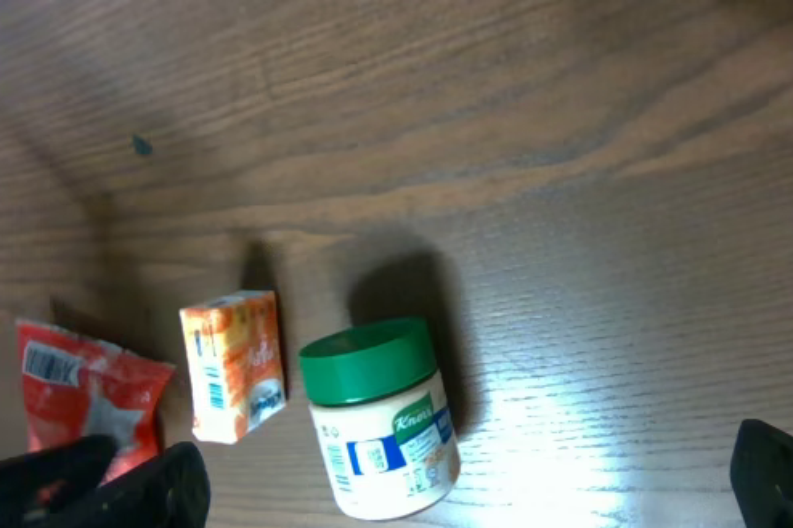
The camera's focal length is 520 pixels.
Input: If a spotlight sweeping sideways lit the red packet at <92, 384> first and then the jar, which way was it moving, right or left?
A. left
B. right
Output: B.
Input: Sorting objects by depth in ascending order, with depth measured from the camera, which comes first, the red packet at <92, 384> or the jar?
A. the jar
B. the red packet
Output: A.
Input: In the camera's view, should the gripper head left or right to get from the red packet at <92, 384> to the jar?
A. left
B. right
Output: B.
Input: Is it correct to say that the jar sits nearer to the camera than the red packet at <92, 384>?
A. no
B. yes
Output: B.
